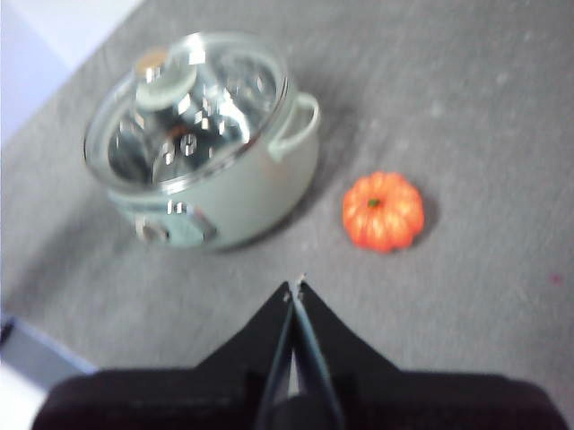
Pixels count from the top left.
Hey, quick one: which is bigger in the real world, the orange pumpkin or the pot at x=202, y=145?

The pot

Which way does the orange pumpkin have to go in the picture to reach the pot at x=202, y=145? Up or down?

Up

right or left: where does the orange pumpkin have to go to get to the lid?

Left

